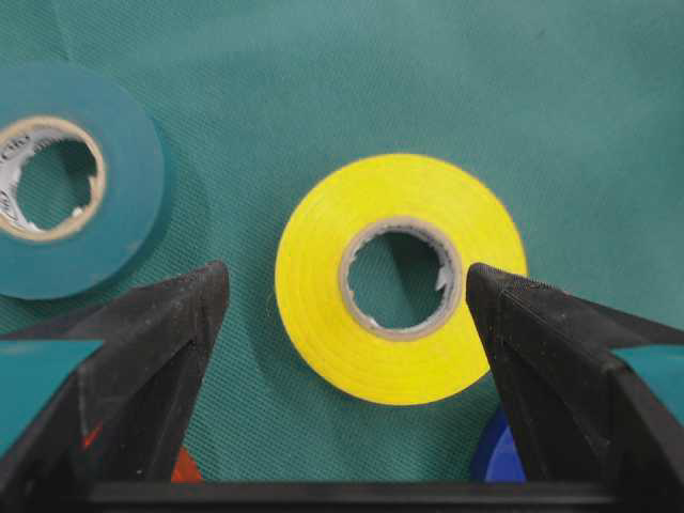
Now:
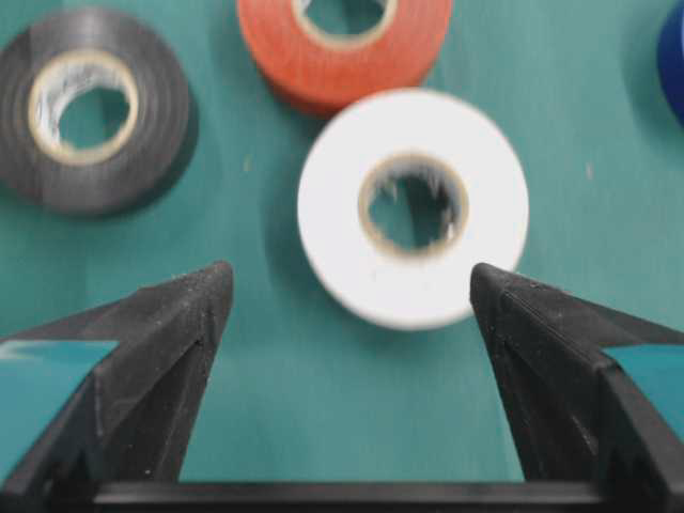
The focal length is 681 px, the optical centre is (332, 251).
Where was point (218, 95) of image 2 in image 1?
out of view
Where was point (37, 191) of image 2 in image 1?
out of view
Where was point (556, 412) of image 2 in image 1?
on the gripper
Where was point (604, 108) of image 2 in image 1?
out of view
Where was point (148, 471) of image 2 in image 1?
on the gripper
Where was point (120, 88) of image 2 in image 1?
out of view
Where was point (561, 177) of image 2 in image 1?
out of view
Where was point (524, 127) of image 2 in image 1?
out of view
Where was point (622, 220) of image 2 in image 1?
out of view
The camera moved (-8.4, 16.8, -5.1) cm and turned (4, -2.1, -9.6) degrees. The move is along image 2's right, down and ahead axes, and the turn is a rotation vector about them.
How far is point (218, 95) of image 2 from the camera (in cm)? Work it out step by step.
In image 1: out of view, so can't triangulate
Estimated depth ≈ 24.8 cm
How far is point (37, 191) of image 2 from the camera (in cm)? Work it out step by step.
In image 1: out of view, so can't triangulate
Estimated depth ≈ 22.2 cm
